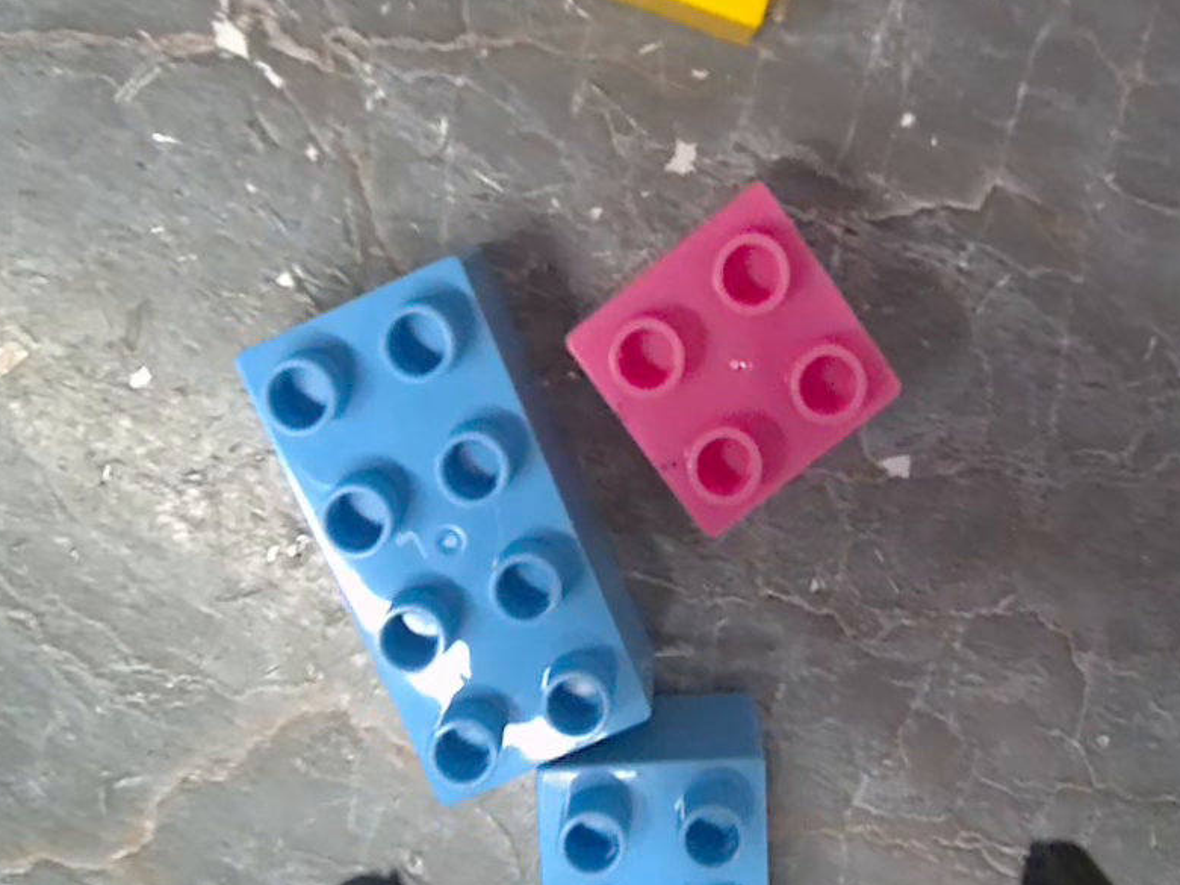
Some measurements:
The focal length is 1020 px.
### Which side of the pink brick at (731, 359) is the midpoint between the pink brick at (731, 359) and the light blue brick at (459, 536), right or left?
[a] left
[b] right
a

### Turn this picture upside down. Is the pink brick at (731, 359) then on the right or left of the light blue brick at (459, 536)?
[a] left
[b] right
a

